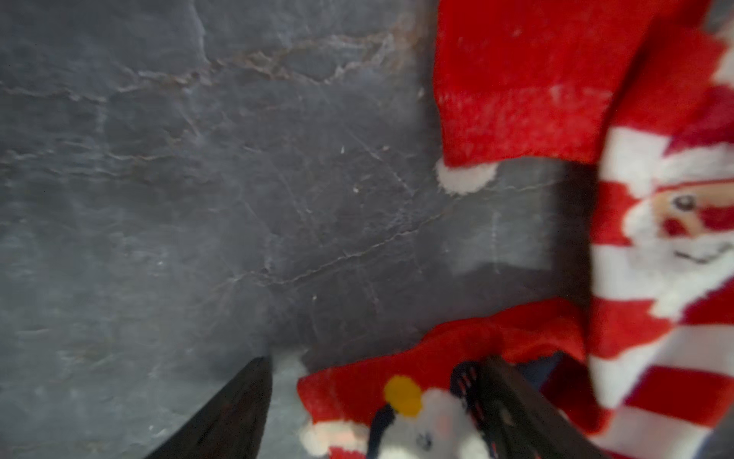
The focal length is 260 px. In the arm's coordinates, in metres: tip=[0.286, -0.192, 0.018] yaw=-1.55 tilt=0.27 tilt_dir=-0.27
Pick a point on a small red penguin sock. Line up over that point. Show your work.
Small red penguin sock: pixel (401, 397)
Going straight down, the gripper lands at: (370, 372)
Error right in the image ~ 0.009 m
Error up in the image ~ 0.001 m
Image right, in the arm's axes = (cos(yaw), sin(yaw)) = (cos(-1.55), sin(-1.55)) = (0.021, -1.000)
Image up, in the arm's axes = (-sin(yaw), cos(yaw)) = (1.000, 0.021)
Move = error right * image right + error up * image up = 0.009 * (0.021, -1.000) + 0.001 * (1.000, 0.021) = (0.001, -0.009) m
Goal = tip + move = (0.286, -0.192) + (0.001, -0.009) = (0.287, -0.201) m
Distance to move = sqrt(0.001**2 + (-0.009)**2) = 0.009 m
Lined up before moving (within 0.02 m)? 0.009 < 0.02, so yes
